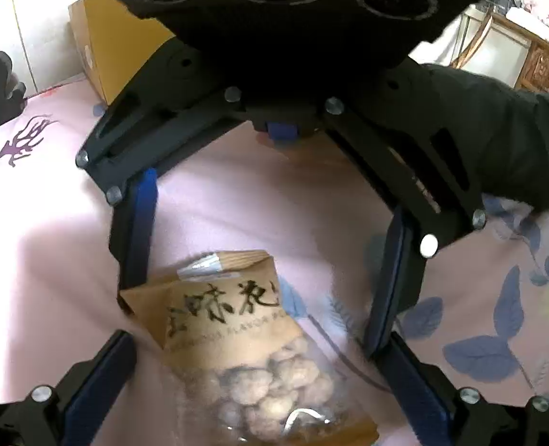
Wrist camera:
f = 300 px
the pink floral cloth near <16, 280> or the yellow cardboard box near <112, 45> nearer to camera
The pink floral cloth
Measure the yellow cardboard box near <112, 45> to the pink floral cloth near <16, 280>, straight line. Measure in cm.
18.5 centimetres
how far between the point at <364, 373> and the point at <63, 365>
Measure in cm.
13.7 centimetres
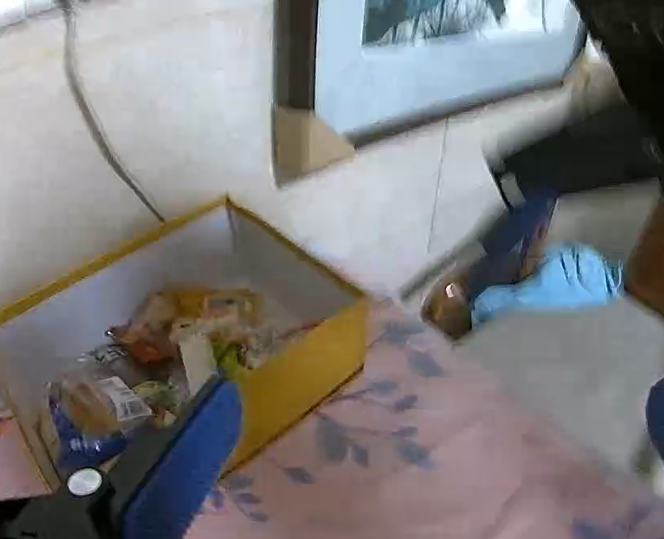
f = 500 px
the yellow box near <315, 362> or the point at <582, 310> nearer to camera
The yellow box near <315, 362>
Measure the point at <237, 129> to the blue cloth near <549, 282>, straight line. Measure in cm.
71.8 centimetres
how far between the point at <242, 110> and the yellow box near <315, 362>
Measure in cm.
27.4 centimetres
